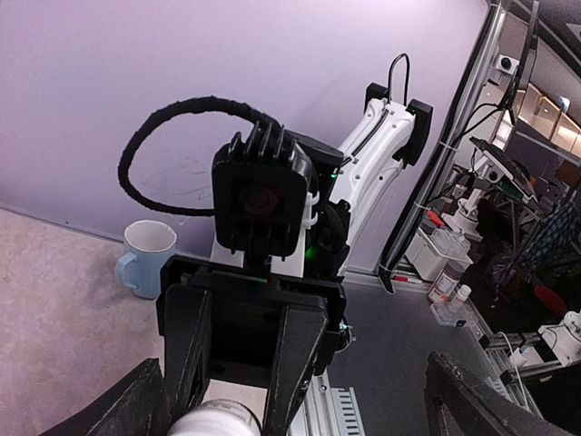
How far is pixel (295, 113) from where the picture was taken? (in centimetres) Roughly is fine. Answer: It's about 57 centimetres away.
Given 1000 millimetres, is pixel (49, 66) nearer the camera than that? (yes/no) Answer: Yes.
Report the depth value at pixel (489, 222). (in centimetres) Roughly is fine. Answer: Looks like 346 centimetres.
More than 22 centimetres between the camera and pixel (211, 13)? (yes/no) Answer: Yes.
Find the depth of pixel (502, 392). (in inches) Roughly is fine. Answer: About 20 inches.
